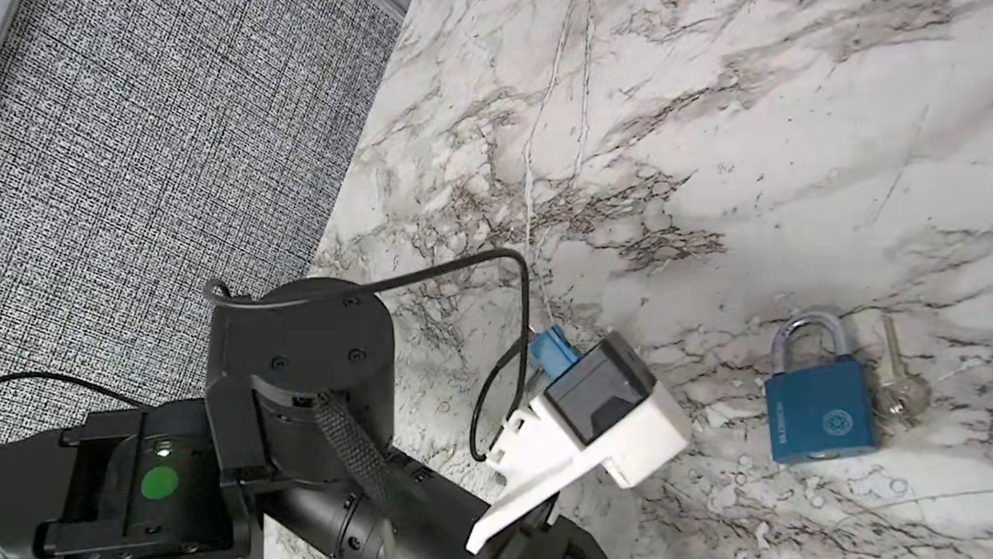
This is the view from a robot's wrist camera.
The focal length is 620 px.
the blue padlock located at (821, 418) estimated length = 0.06 metres.
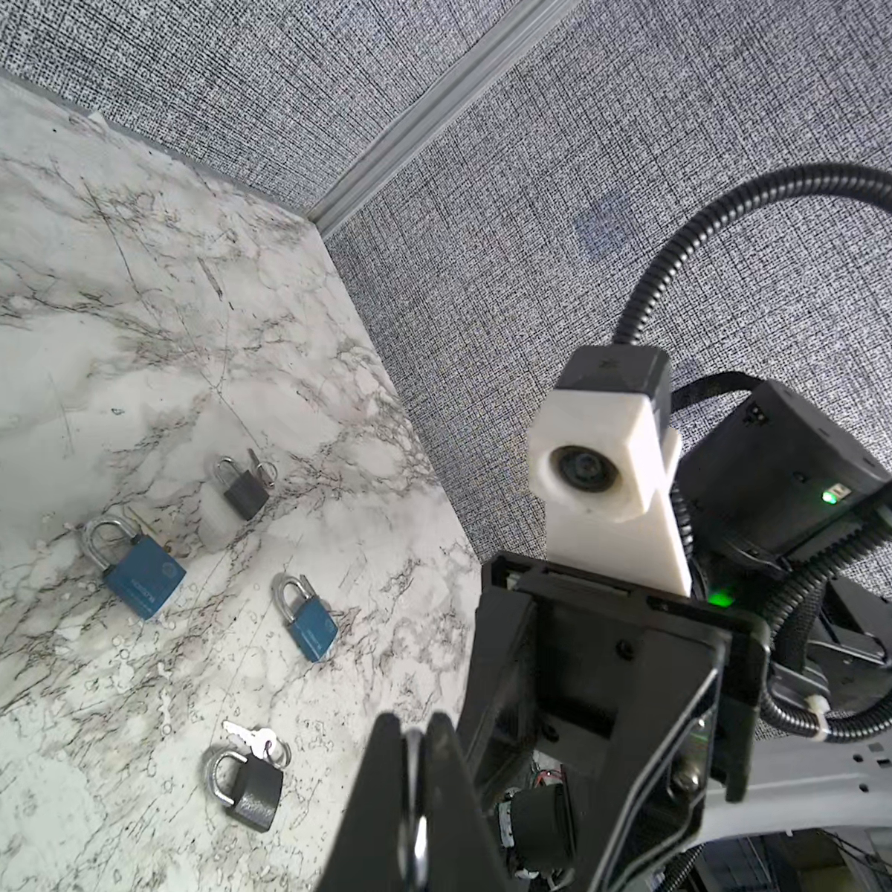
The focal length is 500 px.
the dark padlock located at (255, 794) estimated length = 0.05 metres.
